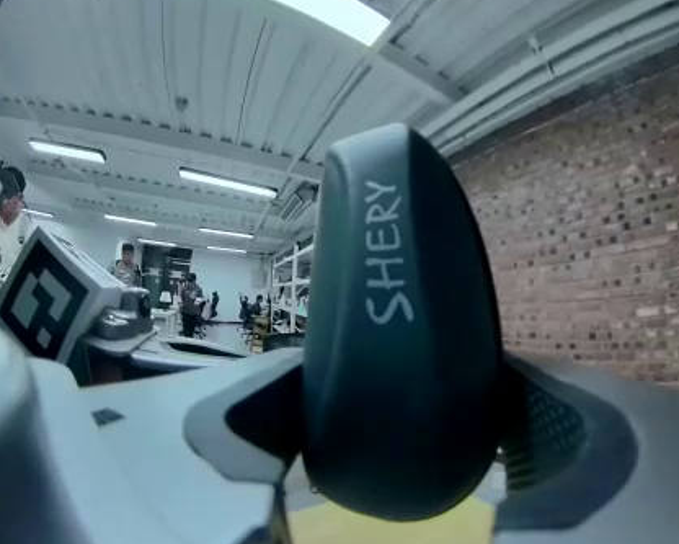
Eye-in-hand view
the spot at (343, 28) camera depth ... 33.5 in
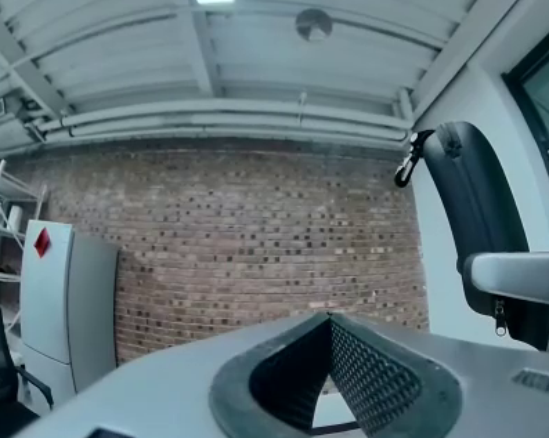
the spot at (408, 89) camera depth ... 55.8 in
